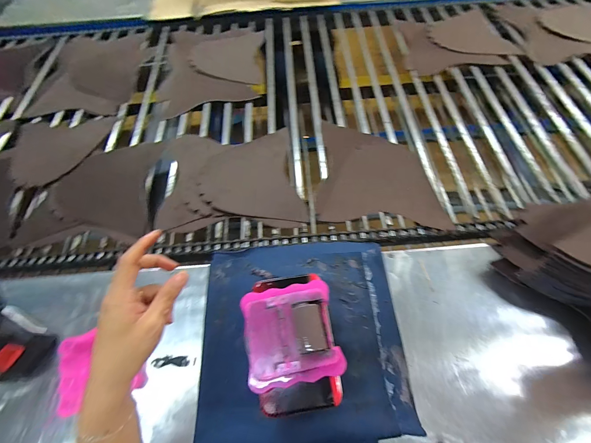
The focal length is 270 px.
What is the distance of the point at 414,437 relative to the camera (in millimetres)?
367

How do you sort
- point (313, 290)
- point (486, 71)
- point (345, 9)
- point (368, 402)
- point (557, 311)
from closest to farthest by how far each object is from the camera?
point (313, 290), point (368, 402), point (557, 311), point (486, 71), point (345, 9)

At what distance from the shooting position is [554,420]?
37.7cm

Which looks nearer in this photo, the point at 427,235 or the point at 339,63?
the point at 427,235

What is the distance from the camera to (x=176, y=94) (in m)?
0.724

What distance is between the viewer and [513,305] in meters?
0.444

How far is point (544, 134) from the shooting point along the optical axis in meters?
0.629

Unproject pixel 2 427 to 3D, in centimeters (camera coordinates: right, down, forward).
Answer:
(-42.4, 29.7, 39.0)

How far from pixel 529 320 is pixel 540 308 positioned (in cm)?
2.6

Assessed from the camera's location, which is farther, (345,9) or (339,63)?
(345,9)

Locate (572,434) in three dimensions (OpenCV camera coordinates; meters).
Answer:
(0.378, 0.290, 0.368)

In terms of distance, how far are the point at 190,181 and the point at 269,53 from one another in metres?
0.496

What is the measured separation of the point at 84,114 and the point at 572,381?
3.796 ft

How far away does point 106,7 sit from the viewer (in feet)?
3.240

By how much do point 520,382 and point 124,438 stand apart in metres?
0.516

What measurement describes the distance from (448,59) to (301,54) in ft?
1.378

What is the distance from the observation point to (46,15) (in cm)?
96.2

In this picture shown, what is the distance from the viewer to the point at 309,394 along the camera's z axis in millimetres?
317

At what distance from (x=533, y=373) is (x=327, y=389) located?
1.063ft

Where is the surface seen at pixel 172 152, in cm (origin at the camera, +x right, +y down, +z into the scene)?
(-29.6, -16.6, 64.8)

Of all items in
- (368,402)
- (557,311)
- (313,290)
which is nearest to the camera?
(313,290)

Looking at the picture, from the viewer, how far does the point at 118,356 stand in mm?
245

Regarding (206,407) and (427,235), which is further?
(427,235)
